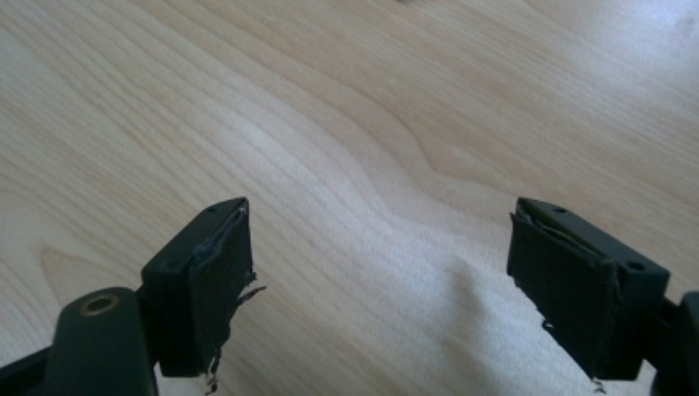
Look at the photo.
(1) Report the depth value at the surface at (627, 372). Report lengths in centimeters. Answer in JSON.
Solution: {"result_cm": 6.8}
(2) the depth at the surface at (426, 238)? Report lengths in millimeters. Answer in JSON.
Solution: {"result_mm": 136}
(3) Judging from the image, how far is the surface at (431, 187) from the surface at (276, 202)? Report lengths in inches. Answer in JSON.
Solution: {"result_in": 2.5}
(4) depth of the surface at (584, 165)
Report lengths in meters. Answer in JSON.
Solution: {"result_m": 0.144}
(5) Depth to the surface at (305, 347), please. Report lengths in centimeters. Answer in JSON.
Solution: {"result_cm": 12.4}
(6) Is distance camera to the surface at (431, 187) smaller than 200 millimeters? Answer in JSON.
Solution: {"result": true}
